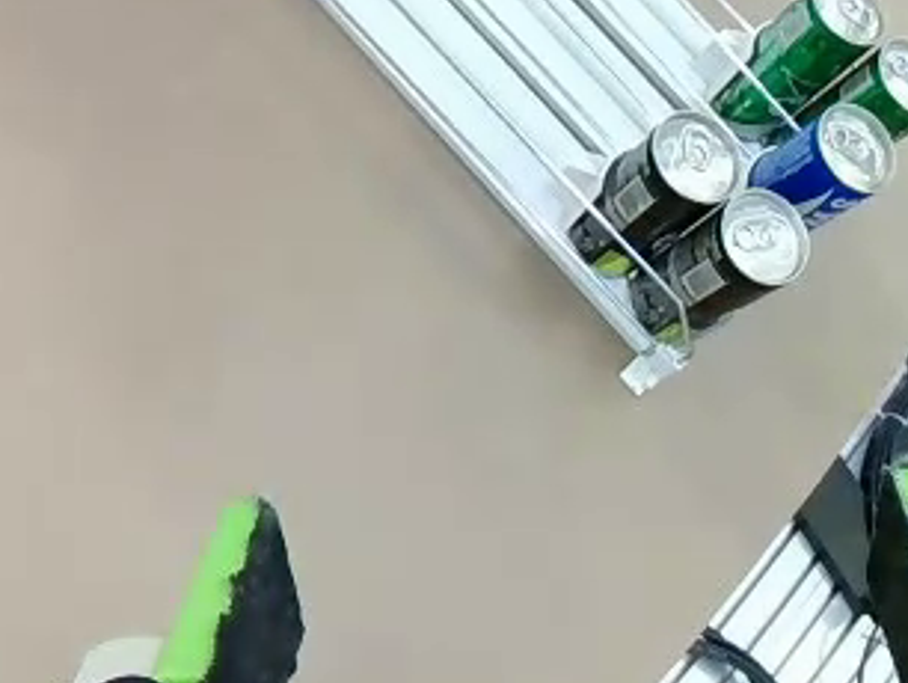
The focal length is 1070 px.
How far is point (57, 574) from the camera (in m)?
0.487
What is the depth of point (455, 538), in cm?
56.4
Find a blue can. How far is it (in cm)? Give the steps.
Position in the image: (841, 155)
Endpoints: (799, 128), (854, 205)
Size in the image = √((854 − 799)² + (205 − 128)²) = 95 px
Real size ≈ 5.2 cm
Distance from the camera = focal length × real size / size in the image = 1070 × 5.2 / 95 = 58.6 cm
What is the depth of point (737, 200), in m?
0.540
